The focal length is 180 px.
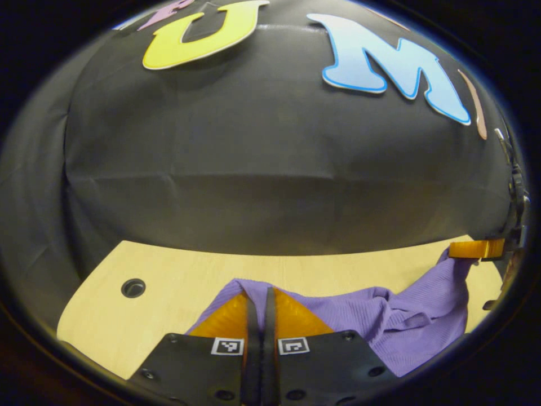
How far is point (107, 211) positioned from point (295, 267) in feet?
1.964

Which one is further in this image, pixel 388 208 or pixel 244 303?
pixel 388 208

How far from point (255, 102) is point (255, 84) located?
4.3cm

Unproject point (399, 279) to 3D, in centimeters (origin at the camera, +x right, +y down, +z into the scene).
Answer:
(28.7, 18.5, 28.5)

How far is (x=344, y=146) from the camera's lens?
0.282 metres

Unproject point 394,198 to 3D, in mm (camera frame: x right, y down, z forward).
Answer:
(266, -13, 320)

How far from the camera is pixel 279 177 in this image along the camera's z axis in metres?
0.316

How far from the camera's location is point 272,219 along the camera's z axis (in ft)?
1.171

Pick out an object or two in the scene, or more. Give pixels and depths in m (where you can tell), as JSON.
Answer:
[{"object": "light wooden table", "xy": [171, 282], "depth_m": 0.278}, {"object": "purple ribbed garment", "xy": [385, 321]}]

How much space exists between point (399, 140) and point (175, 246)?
0.585 meters

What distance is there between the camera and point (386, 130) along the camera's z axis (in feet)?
0.842

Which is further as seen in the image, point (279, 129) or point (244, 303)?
point (279, 129)

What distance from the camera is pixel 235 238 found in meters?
0.384

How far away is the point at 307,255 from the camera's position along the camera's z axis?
1.318ft

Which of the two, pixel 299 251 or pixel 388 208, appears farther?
pixel 299 251

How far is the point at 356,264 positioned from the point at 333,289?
0.102 m

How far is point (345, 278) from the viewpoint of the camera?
31.8cm

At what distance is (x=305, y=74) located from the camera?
237mm
